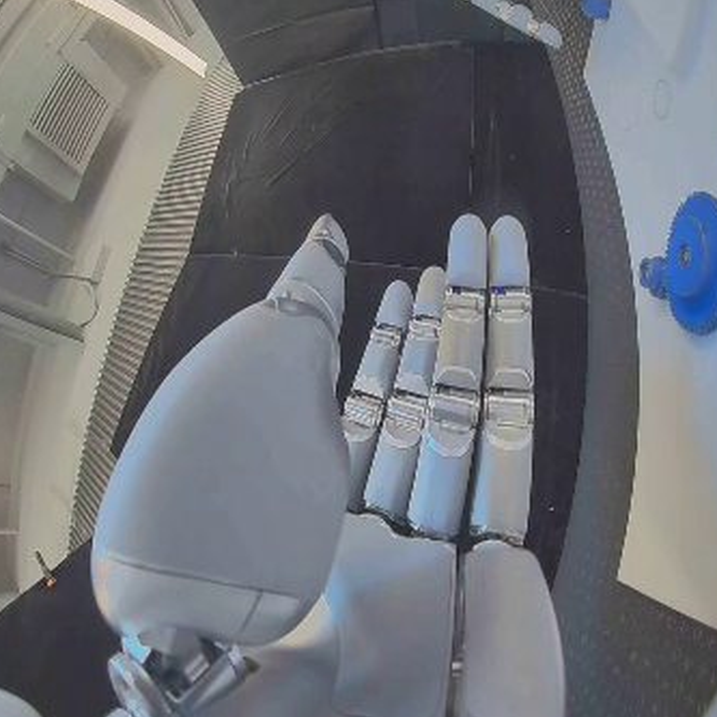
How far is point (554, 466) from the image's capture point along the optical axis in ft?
1.916

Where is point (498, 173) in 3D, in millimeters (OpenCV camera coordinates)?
(399, -395, 709)

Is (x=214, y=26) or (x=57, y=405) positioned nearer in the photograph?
(x=214, y=26)

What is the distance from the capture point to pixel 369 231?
0.801m

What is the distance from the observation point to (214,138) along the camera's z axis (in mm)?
1122

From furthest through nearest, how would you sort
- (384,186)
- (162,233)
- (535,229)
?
(162,233)
(384,186)
(535,229)

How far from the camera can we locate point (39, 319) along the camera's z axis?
1096 mm

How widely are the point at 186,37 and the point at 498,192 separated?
2.455 metres

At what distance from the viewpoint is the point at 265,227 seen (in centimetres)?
90.3

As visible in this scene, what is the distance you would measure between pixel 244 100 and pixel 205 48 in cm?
84.3

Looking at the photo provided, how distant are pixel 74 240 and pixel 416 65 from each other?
2245 millimetres

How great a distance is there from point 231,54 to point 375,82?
0.703m

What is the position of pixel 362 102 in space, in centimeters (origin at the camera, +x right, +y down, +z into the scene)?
(4.3, -72.5, 89.3)

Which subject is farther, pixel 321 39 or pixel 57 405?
pixel 57 405

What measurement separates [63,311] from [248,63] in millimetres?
1690

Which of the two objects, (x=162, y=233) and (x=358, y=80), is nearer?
(x=358, y=80)

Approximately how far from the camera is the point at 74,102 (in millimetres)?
990

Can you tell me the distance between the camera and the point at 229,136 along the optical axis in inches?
41.23

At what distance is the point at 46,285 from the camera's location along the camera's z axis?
4.145 feet

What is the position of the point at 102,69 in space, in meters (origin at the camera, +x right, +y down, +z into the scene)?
(-1.669, -1.615, 1.084)

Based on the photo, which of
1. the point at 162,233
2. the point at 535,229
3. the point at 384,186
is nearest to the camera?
the point at 535,229

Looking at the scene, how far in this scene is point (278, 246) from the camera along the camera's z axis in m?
0.875

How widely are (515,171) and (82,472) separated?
2.047 metres
